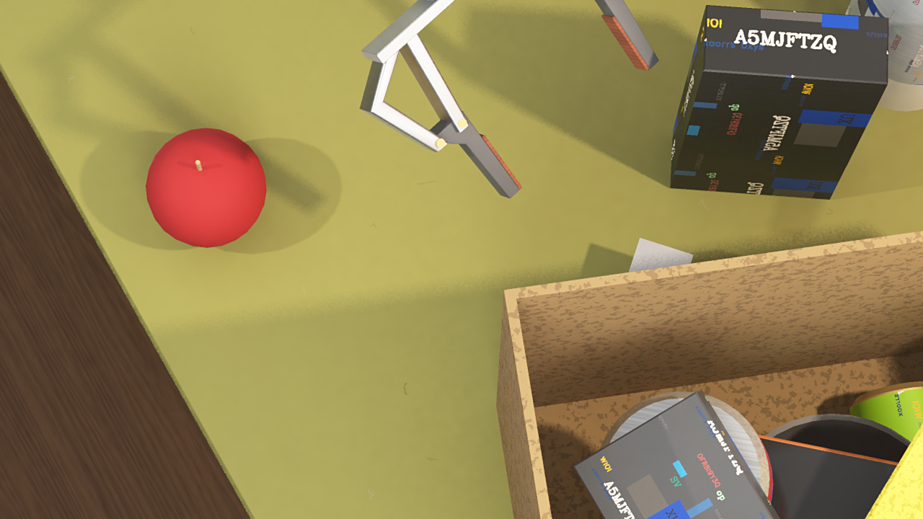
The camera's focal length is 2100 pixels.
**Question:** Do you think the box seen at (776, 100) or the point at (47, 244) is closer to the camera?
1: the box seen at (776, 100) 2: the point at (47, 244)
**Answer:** 1

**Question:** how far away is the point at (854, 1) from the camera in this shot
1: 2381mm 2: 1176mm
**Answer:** 2

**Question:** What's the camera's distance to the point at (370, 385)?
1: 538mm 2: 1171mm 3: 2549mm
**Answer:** 2

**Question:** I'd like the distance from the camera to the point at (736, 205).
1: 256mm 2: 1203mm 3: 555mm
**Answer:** 2

